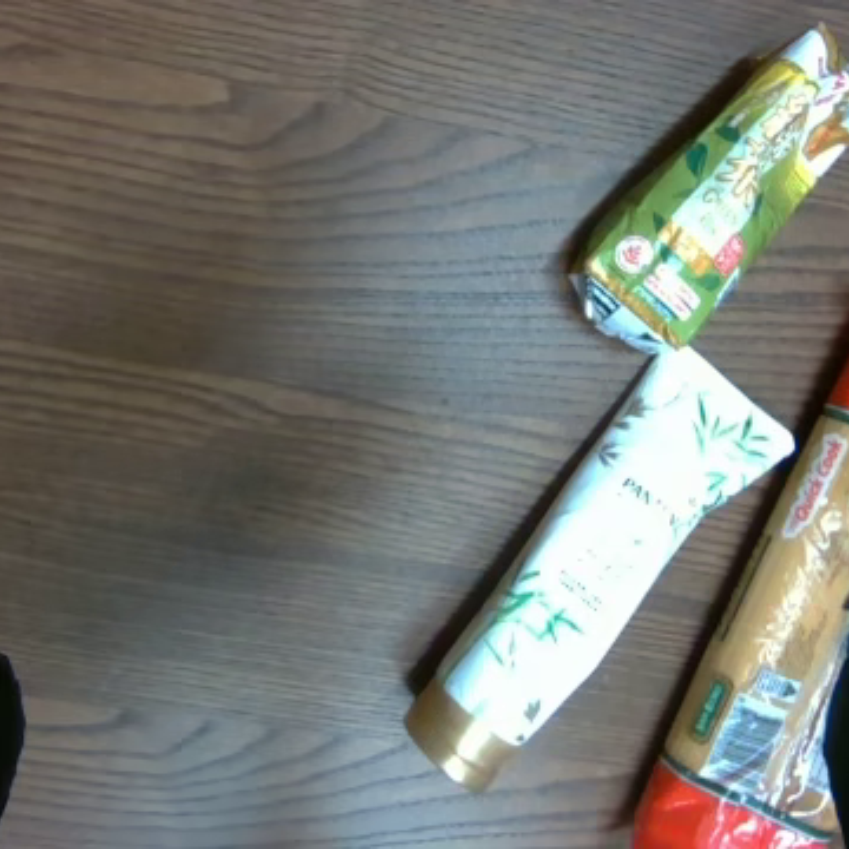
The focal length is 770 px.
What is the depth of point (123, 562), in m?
0.347
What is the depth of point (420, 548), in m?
0.357
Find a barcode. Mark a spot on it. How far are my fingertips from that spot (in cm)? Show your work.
Where the fingertips would meet: at (403, 698), depth: about 9.5 cm
Barcode: at (751, 727), depth: about 34.3 cm
Ahead = object depth - fingertip depth = 34.3 - 9.5 = 24.8 cm
Right of the fingertips: about 15.4 cm
Down from the fingertips: about 10.2 cm
Total distance = sqrt(ahead^2 + right^2 + down^2) = sqrt(24.8^2 + 15.4^2 + 10.2^2) = 30.9 cm
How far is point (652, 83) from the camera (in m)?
0.333
